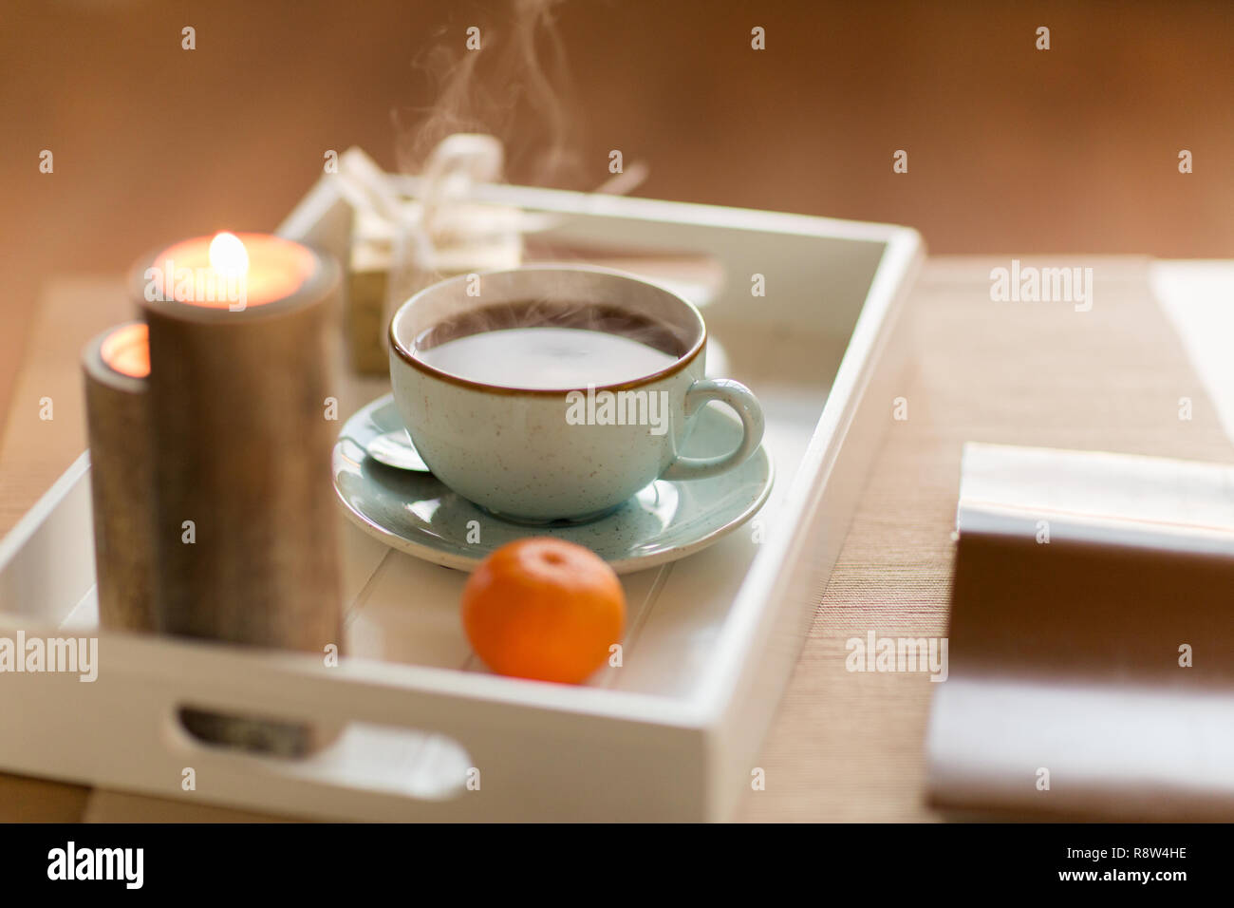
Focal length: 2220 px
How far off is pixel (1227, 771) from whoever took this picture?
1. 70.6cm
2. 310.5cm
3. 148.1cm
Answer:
1
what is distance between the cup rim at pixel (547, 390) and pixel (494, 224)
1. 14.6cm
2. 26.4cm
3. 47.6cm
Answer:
2
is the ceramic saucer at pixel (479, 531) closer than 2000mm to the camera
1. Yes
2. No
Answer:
1
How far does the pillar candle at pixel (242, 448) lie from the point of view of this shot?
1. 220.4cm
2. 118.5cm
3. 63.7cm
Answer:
3
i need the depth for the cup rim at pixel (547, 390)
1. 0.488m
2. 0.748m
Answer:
2
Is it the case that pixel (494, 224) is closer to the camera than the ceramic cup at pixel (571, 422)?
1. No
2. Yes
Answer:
1
